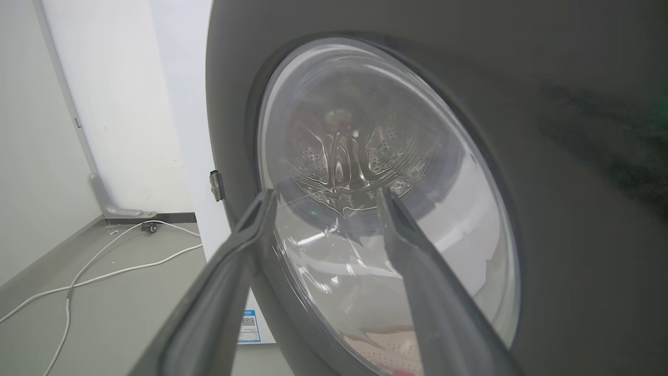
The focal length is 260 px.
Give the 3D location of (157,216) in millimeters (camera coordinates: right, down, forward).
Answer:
(-761, 156, 1116)

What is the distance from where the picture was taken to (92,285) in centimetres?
81.1

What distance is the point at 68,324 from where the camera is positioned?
0.677 metres

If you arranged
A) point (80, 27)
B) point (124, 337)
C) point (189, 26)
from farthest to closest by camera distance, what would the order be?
point (80, 27), point (124, 337), point (189, 26)

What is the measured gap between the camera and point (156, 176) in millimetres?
1045

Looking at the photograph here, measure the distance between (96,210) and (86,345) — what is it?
0.614 meters

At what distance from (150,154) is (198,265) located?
0.483 m

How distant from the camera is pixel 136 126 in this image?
95.5cm

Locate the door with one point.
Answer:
(574, 156)

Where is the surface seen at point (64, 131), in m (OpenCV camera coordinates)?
(-0.967, -0.181, 0.891)

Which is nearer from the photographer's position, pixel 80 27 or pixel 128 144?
pixel 80 27

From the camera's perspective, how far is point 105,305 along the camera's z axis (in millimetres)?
740

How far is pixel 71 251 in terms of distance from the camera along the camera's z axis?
91.6 cm

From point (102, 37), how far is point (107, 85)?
157 mm

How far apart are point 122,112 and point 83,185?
0.339 metres

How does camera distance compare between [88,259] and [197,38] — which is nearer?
[197,38]

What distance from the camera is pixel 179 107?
1.236 ft

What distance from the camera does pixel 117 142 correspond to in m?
0.980
